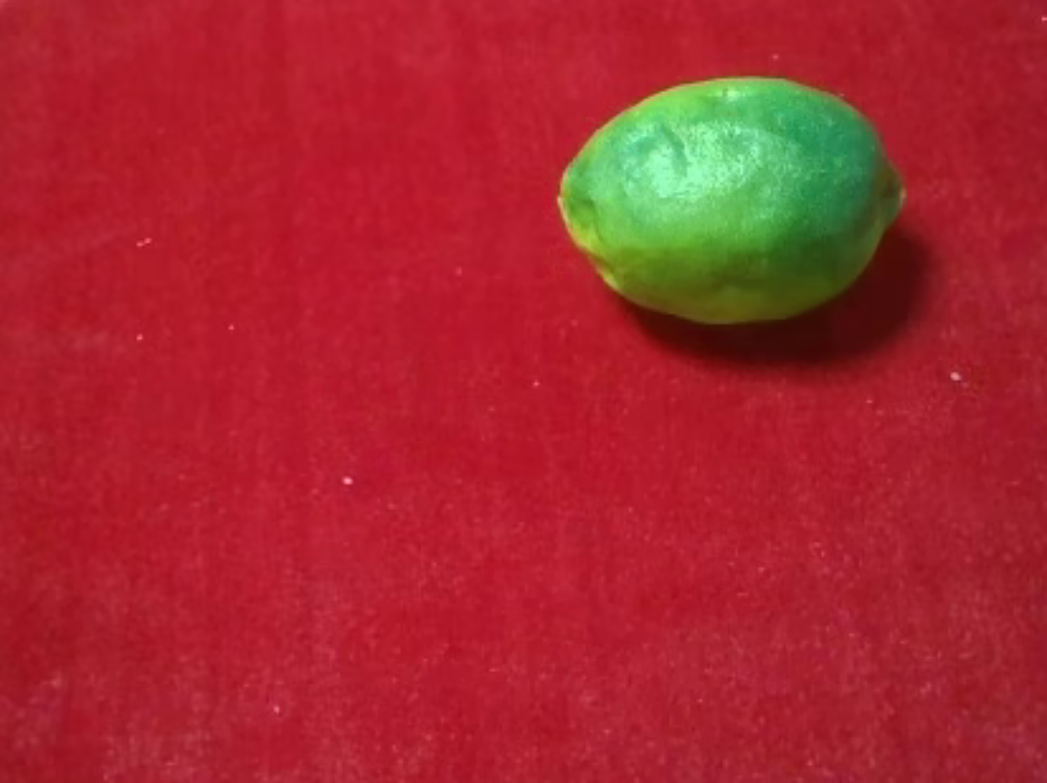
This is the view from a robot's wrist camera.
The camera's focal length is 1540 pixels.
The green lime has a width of 8 centimetres.
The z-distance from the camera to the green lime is 38 centimetres.
